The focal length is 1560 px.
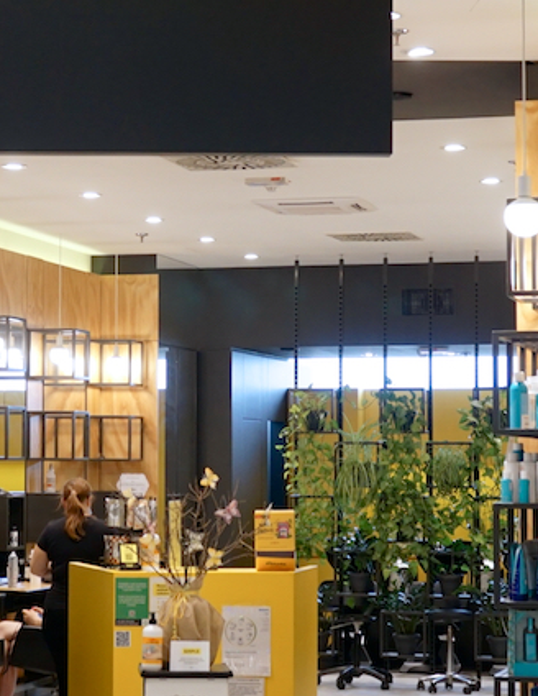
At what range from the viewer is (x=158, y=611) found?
703 cm

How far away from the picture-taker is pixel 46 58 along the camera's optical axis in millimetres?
4264

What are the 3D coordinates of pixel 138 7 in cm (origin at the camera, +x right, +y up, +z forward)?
(-36, 94, 429)

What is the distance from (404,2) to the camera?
245 inches

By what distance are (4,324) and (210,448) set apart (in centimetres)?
507

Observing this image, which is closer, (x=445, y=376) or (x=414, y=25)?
(x=414, y=25)

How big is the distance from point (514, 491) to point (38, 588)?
17.7ft

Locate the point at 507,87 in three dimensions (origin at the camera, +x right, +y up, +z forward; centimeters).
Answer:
(122, 134, 813)

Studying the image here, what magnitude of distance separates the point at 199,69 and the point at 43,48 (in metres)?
0.43

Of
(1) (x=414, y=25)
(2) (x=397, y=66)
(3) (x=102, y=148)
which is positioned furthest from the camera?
(2) (x=397, y=66)

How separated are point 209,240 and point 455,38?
772 centimetres

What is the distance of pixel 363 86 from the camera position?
14.1 feet

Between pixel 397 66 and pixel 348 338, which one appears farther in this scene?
pixel 348 338

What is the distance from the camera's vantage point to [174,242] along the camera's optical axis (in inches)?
580

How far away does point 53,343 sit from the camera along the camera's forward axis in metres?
14.0

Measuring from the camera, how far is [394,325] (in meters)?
16.1

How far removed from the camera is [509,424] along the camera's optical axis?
604 centimetres

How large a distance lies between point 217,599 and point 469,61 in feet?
9.66

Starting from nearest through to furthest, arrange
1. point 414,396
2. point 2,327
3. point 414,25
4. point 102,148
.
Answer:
point 102,148 → point 414,25 → point 2,327 → point 414,396

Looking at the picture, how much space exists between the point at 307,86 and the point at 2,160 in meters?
6.32

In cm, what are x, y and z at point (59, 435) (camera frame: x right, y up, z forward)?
(-191, -80, 1413)

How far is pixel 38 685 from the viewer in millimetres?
11333
